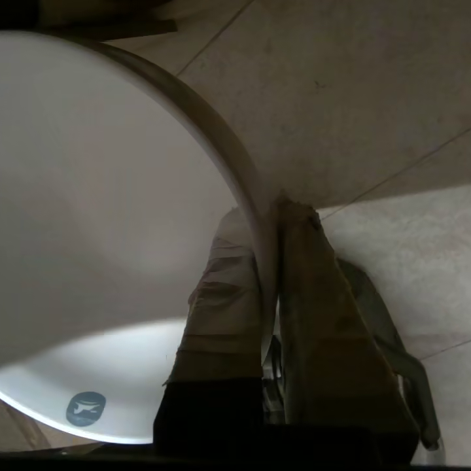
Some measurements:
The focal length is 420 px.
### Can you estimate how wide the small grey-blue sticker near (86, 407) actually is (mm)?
around 13 mm

